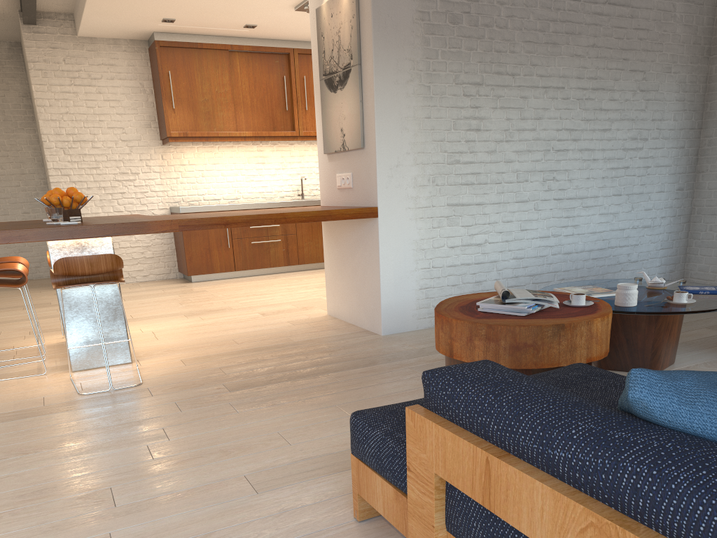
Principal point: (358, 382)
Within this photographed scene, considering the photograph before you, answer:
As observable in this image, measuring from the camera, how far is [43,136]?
701 centimetres

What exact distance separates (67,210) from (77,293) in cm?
53

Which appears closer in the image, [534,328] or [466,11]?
[534,328]

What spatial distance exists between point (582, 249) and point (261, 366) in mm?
3022

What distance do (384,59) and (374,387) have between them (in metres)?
2.23

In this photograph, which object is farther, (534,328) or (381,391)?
(381,391)

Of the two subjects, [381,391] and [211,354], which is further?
[211,354]

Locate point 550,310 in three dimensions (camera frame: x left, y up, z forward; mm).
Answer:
(-928, 349, 2957)

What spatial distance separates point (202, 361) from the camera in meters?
4.04

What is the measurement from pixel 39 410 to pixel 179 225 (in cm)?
133

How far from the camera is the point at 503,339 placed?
272 cm

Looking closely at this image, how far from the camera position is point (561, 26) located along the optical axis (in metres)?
4.54

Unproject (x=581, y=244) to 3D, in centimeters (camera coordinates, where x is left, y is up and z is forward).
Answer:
(-189, 117, 518)

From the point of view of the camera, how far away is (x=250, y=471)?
7.96ft

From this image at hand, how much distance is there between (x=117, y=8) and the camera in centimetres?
594

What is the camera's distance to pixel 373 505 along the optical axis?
189 centimetres

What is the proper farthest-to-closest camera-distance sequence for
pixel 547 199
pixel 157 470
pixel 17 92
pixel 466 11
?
pixel 17 92
pixel 547 199
pixel 466 11
pixel 157 470

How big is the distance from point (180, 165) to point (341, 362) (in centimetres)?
514

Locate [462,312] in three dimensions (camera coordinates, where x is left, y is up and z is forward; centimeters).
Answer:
(-51, 35, 302)

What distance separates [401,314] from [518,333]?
1.92 metres

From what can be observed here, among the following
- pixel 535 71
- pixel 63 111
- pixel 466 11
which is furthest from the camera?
pixel 63 111

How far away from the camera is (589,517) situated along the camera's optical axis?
1.01 metres

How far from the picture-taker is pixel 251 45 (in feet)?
24.2
